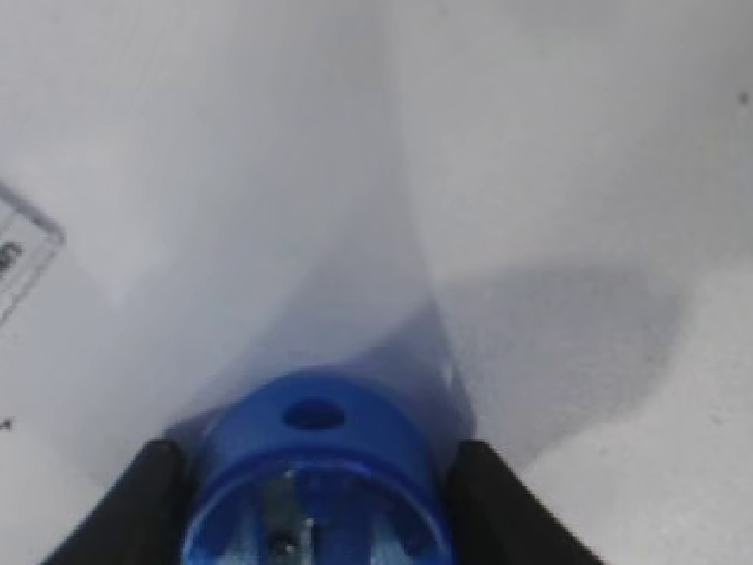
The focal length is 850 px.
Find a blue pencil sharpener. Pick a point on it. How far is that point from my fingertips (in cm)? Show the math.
Where the fingertips would meet: at (311, 464), depth ≈ 12.1 cm
Blue pencil sharpener: at (313, 550), depth ≈ 10.3 cm
Ahead = object depth − fingertip depth = 10.3 − 12.1 = -1.8 cm
Right of the fingertips ≈ 0.0 cm
Down from the fingertips ≈ 0.7 cm
Straight-line distance = √(ahead² + right² + down²) = √((-1.8)² + 0.0² + 0.7²) = 1.9 cm
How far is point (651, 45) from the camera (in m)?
0.10
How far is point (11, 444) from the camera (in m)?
0.12
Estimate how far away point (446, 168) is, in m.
0.10
